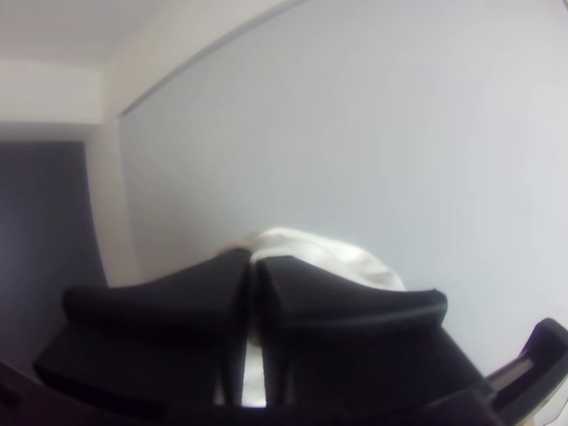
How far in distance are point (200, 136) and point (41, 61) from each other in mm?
1195

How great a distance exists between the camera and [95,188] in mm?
1393

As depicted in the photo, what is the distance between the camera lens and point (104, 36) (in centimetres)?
96.0

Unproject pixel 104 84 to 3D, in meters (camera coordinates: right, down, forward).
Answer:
(-1.065, -0.749, 1.218)

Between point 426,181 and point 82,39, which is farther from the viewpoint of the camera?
point 82,39

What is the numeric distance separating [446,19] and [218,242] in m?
0.957

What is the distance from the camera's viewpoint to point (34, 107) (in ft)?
2.936

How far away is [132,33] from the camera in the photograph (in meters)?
1.024

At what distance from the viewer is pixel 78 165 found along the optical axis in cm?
140.5

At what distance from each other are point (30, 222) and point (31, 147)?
480 millimetres

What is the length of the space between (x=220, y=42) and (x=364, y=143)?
599 millimetres

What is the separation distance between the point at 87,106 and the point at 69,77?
0.232 meters

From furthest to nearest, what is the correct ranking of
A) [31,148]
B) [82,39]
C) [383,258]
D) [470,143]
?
1. [31,148]
2. [82,39]
3. [383,258]
4. [470,143]

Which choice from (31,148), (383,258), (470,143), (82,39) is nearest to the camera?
(470,143)

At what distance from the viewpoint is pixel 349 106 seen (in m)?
0.619

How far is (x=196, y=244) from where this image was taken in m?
0.950

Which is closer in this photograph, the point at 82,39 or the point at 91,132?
the point at 82,39

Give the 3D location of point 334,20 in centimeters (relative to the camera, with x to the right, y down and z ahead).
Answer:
(15.2, -50.7, 58.6)

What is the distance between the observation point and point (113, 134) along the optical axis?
47.28 inches

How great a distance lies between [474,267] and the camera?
519 mm

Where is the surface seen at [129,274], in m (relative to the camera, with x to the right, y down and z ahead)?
(-0.824, 0.362, 1.280)

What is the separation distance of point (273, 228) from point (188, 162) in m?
0.402

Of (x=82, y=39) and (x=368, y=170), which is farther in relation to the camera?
(x=82, y=39)
